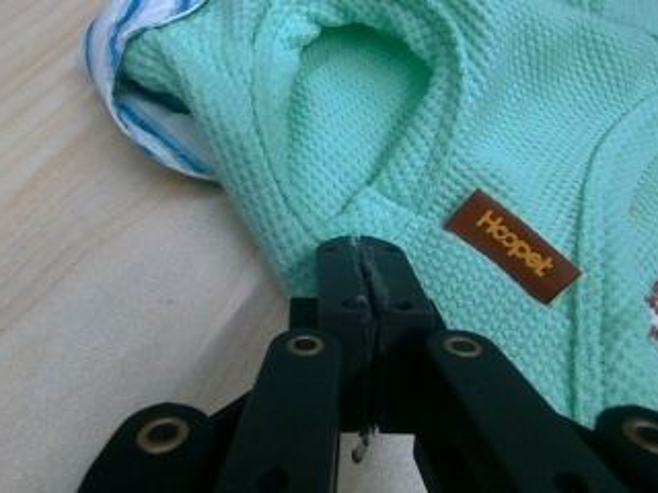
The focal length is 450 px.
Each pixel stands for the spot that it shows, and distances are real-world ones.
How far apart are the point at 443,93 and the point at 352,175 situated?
0.094 ft

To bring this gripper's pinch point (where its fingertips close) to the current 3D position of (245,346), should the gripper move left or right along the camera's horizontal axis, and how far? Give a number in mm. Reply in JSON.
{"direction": "left", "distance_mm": 27}

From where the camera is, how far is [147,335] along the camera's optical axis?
10.6 cm

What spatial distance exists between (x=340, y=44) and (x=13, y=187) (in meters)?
0.096

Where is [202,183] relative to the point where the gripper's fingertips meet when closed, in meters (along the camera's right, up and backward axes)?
(-0.041, 0.025, -0.008)

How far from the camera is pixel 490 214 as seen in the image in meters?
0.099

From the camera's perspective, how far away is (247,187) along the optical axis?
9.4 centimetres

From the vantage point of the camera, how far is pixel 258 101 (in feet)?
0.318

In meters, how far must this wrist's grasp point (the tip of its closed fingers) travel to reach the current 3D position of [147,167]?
0.064

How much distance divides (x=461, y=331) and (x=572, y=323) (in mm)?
40

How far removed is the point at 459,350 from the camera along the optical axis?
70 mm

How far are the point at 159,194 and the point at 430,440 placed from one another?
90 mm

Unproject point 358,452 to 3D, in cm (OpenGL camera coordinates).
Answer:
(0.6, -4.4, -9.4)

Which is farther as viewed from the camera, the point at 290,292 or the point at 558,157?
the point at 558,157

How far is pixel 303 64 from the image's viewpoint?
0.118m

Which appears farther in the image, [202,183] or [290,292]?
[202,183]

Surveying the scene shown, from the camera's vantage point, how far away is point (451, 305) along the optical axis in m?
0.097

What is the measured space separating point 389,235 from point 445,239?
1.2 centimetres

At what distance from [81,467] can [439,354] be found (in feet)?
0.270

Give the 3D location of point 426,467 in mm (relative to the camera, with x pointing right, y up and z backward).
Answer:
(16, -36, -72)

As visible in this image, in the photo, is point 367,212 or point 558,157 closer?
point 367,212

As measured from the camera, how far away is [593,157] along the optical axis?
12.7 centimetres

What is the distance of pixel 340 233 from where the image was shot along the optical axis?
3.88 inches

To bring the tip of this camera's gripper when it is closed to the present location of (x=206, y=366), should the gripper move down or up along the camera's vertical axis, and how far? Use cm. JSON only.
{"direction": "down", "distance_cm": 2.1}

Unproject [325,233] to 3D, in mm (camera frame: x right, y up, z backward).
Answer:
(-1, 3, -98)
